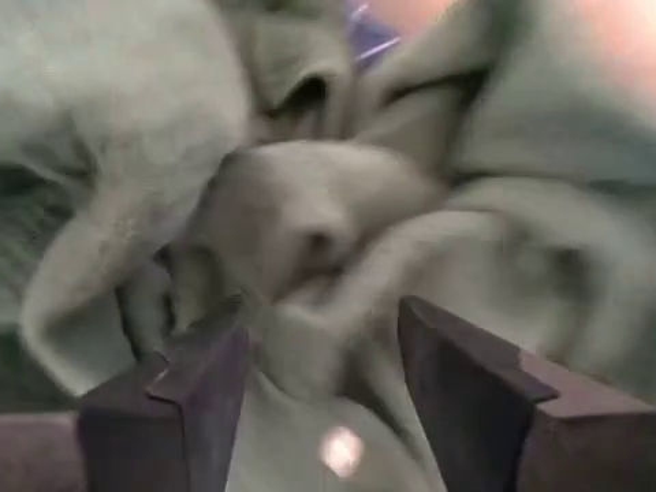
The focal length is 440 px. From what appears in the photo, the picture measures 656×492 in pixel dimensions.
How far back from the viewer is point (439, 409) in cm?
8.6

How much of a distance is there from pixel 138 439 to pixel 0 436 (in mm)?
15

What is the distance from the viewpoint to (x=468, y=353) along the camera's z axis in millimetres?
76

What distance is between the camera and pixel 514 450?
0.213 feet

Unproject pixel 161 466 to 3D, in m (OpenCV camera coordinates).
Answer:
(-0.020, 0.026, 0.049)

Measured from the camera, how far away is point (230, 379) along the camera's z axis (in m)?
0.082

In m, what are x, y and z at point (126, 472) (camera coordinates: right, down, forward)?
(-0.019, 0.022, 0.040)

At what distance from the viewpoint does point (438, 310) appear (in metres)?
0.096

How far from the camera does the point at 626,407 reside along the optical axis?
0.061 meters

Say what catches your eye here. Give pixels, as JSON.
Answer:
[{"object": "green folds", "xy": [298, 217]}]

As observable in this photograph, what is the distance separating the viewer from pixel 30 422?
0.030 m

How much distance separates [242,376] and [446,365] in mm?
43

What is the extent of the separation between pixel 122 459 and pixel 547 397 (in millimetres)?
54

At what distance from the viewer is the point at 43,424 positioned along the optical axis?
31mm

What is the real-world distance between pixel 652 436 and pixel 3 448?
0.188ft
